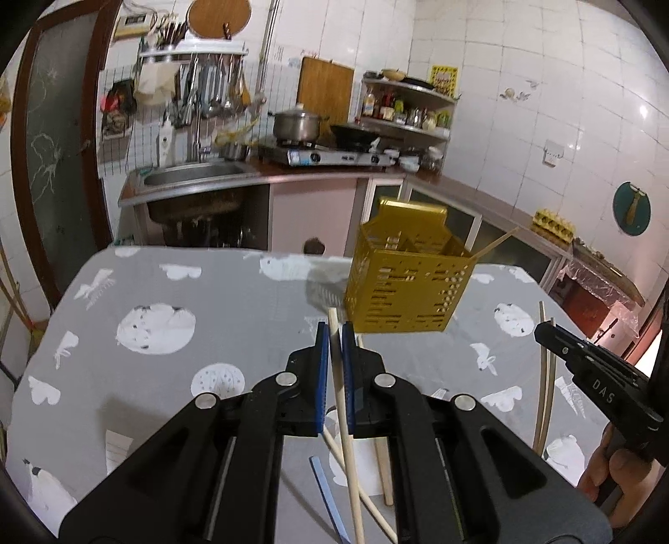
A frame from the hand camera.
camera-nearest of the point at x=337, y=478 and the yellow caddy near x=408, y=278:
the point at x=337, y=478
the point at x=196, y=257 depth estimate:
426 mm
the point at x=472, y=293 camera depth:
459 mm
